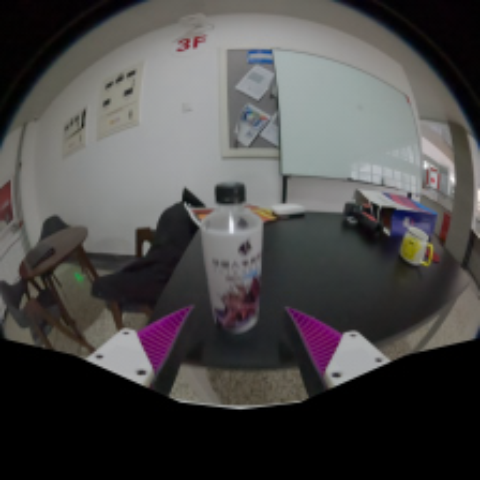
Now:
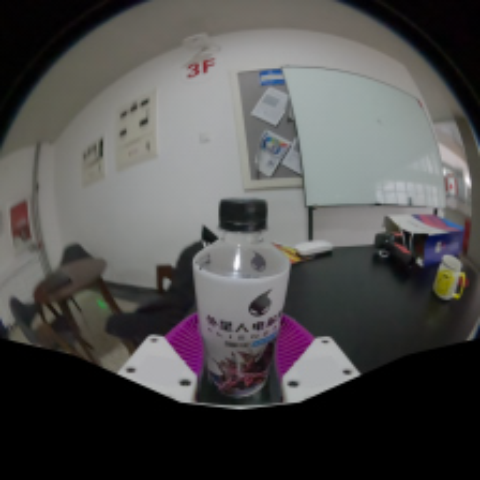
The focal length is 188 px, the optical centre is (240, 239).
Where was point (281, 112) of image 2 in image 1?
[265, 88]
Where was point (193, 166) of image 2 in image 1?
[174, 133]
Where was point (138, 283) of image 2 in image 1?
[114, 252]
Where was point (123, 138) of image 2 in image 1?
[106, 108]
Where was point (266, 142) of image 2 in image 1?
[247, 115]
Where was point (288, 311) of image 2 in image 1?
[268, 256]
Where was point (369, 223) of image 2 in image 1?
[341, 195]
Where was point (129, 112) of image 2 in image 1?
[115, 83]
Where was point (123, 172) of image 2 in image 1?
[103, 141]
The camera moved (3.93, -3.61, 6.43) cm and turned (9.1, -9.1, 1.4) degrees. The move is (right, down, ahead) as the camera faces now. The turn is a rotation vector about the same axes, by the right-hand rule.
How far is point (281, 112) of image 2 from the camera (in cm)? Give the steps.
Same point in image 1: (265, 88)
Lens distortion: too large to triangulate
Estimated depth ~ 110.3 cm
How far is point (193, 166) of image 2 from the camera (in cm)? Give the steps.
Same point in image 1: (174, 133)
Lens distortion: too large to triangulate
Estimated depth ~ 136.7 cm
